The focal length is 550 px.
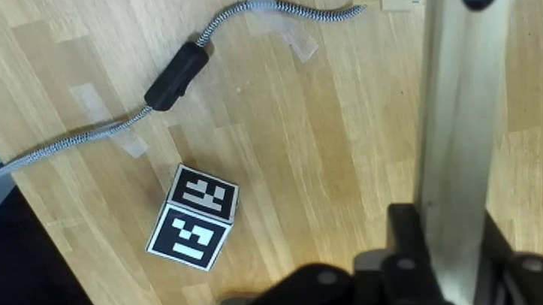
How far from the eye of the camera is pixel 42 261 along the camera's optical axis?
4.894 ft

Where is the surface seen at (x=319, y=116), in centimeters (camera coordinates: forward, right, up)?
(43.6, 3.8, 2.9)

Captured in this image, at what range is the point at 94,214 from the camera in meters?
0.500

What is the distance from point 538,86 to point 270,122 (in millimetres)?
211

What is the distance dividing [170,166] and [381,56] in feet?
0.638

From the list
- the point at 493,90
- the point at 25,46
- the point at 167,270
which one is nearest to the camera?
the point at 493,90

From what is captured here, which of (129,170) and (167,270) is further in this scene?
(167,270)

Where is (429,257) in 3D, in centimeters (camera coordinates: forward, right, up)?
(12.9, 3.8, -2.5)

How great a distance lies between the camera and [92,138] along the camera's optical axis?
45.5cm

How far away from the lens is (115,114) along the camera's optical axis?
1.473ft

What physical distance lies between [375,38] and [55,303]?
1.427 meters

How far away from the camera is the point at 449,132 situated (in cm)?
12.9

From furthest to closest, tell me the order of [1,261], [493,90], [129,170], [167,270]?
[1,261] → [167,270] → [129,170] → [493,90]

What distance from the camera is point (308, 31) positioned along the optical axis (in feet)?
1.316

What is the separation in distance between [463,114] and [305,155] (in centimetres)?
33.0

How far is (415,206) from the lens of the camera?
157mm

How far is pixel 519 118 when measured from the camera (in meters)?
0.424

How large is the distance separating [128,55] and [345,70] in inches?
6.24

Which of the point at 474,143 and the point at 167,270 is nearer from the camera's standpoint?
the point at 474,143

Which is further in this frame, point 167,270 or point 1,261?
point 1,261

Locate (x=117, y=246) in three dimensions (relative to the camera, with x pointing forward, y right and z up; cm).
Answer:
(51.7, -13.7, -8.6)

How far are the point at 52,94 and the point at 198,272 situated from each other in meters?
0.202

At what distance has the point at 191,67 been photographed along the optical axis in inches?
16.09
